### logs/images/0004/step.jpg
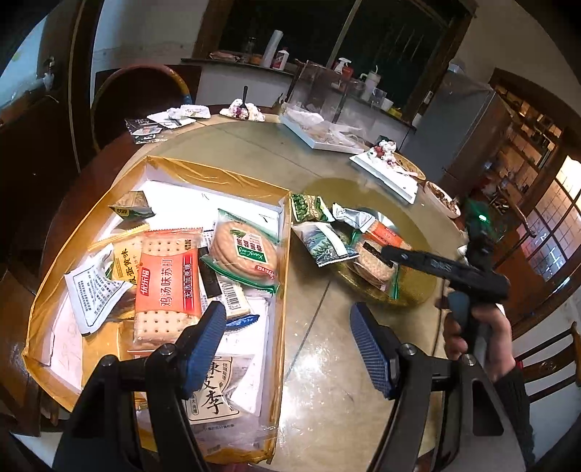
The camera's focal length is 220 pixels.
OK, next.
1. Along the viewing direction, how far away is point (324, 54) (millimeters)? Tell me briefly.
Depth: 1110 millimetres.
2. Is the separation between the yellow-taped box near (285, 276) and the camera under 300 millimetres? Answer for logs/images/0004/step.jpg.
Yes
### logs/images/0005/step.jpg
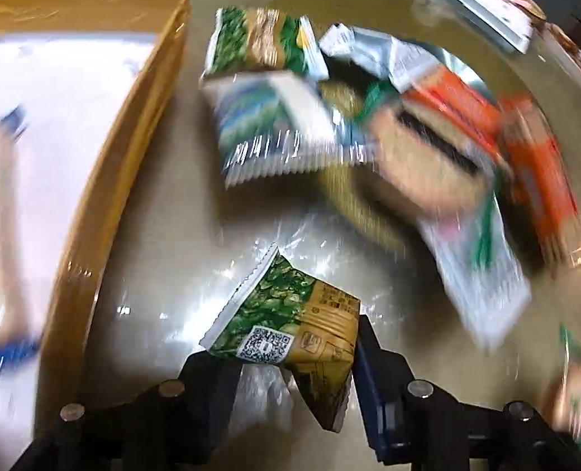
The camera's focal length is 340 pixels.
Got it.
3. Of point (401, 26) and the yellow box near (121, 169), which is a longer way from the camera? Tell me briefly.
Point (401, 26) is further away.
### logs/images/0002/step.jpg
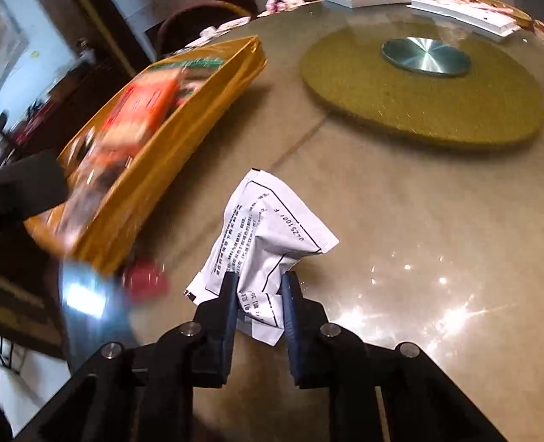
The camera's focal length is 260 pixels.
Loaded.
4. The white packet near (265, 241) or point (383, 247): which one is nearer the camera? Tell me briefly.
It's the white packet near (265, 241).
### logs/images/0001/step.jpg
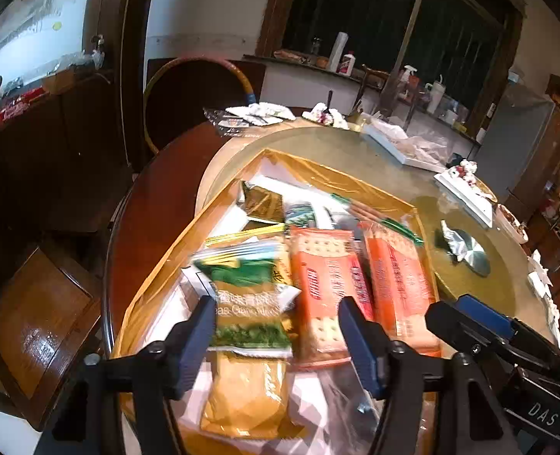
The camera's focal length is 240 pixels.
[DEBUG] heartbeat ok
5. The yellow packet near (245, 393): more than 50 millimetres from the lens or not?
Yes
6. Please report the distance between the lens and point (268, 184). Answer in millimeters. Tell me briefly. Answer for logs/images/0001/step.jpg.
313 millimetres from the camera.
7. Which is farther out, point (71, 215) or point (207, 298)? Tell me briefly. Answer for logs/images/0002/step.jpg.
The farther one is point (71, 215).
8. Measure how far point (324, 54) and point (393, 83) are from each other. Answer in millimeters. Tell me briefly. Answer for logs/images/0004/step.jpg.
Somewhere around 622 millimetres.
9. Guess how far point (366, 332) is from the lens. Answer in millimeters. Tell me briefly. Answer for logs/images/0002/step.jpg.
Its depth is about 137 millimetres.
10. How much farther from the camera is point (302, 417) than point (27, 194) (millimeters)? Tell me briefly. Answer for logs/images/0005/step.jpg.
29 millimetres more distance.
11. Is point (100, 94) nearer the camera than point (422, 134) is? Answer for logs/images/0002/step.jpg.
No
